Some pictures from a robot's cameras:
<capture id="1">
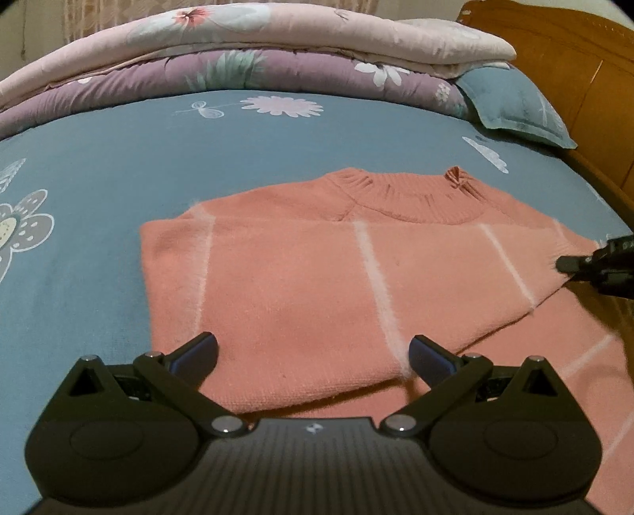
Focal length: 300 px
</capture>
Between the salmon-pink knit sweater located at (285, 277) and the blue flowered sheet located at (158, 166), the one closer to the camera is the salmon-pink knit sweater.
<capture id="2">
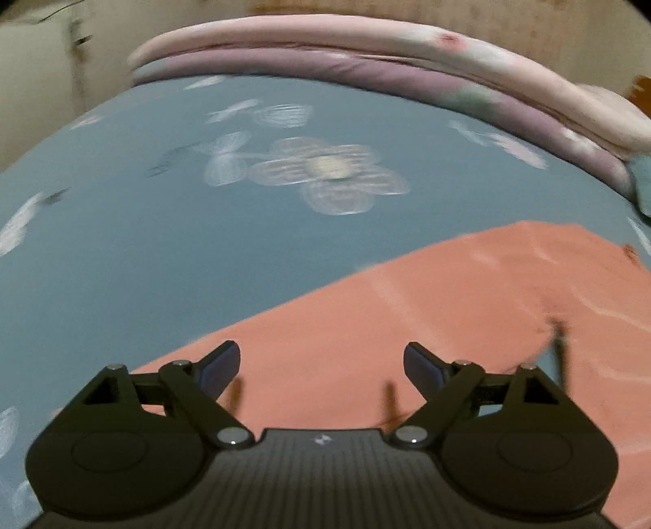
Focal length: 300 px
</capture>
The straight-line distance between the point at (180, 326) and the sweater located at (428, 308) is one hundred fifty-three millimetres.
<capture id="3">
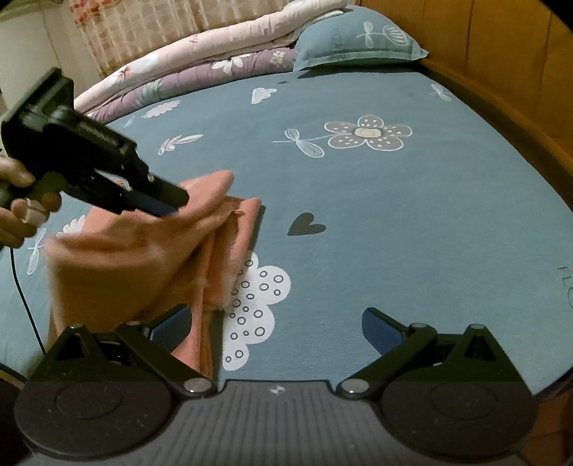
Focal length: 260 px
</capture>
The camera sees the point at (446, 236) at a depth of two hundred fifty-four millimetres.
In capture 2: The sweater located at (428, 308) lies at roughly one hundred seventy-seven millimetres from the camera.
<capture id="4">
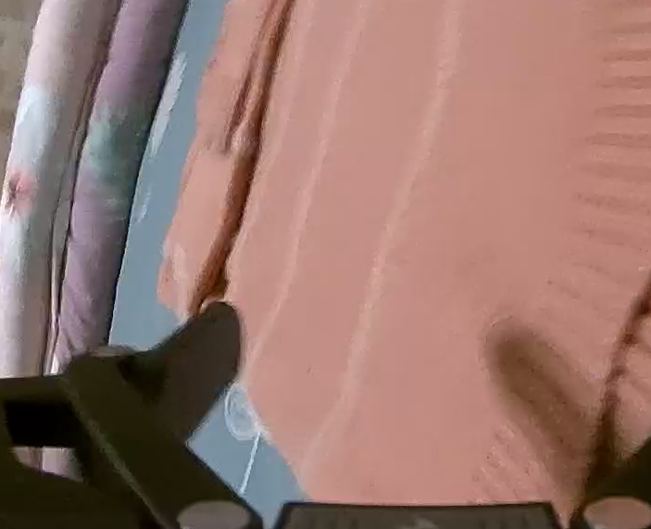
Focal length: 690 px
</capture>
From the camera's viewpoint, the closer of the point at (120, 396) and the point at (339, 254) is the point at (120, 396).
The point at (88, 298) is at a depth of one thousand forty-two millimetres.
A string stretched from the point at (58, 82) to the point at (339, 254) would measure eight hundred fifty-six millimetres.
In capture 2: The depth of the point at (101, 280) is one hundred eighty-seven millimetres.
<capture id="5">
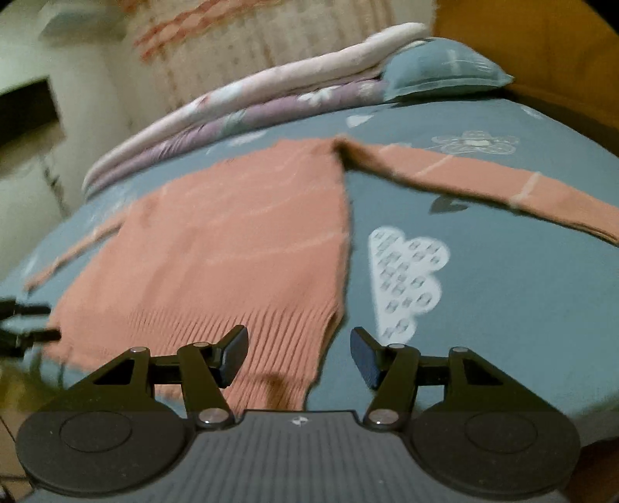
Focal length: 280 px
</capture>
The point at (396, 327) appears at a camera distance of one hundred eighty-three millimetres.
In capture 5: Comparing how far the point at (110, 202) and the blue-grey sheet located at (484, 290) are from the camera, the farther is the point at (110, 202).
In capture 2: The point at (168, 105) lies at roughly four hundred two millimetres from the camera.
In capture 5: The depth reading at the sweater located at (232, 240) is three hundred twenty millimetres.
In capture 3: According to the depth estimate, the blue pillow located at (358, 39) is six hundred seven millimetres from the camera.
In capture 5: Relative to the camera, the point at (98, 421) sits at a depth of forty-six millimetres.
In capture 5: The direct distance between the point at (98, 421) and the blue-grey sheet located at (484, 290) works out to two hundred twenty-two millimetres.
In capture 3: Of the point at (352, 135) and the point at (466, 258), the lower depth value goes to the point at (466, 258).
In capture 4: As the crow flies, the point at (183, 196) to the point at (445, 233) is three hundred eighty-three millimetres.
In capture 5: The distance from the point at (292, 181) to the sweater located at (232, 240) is one hundred forty-two millimetres.
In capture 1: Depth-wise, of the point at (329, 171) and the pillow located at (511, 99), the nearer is the point at (329, 171).
